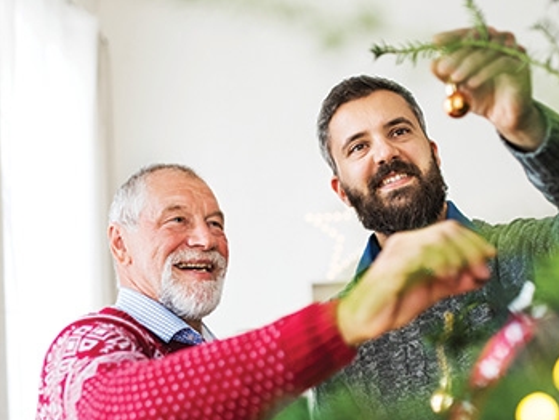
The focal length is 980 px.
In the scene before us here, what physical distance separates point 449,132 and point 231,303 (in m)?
1.30

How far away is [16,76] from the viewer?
11.9 ft

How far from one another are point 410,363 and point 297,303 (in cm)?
336

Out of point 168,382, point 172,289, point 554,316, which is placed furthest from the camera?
point 172,289

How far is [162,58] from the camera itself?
466 centimetres

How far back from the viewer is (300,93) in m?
4.56

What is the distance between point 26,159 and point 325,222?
1.50 m

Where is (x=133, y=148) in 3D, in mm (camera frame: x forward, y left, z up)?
(4673, 694, 293)

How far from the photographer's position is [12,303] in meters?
3.44

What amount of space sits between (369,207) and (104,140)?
330 centimetres

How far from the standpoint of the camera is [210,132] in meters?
4.62

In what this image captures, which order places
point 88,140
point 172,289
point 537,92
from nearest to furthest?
point 537,92
point 172,289
point 88,140

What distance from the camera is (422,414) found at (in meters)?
0.35

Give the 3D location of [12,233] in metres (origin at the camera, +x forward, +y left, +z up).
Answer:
(3.42, 0.93, -0.08)

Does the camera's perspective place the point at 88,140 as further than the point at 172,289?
Yes

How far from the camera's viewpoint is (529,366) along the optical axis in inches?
12.1

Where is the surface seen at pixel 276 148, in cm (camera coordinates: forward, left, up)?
(459, 1, 29)

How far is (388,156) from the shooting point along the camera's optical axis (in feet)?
4.18

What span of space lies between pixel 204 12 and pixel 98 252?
3800 millimetres

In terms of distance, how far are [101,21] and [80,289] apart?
4.82ft

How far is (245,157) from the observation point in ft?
15.1

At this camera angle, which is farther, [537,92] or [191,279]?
[191,279]

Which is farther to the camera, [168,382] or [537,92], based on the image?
[168,382]
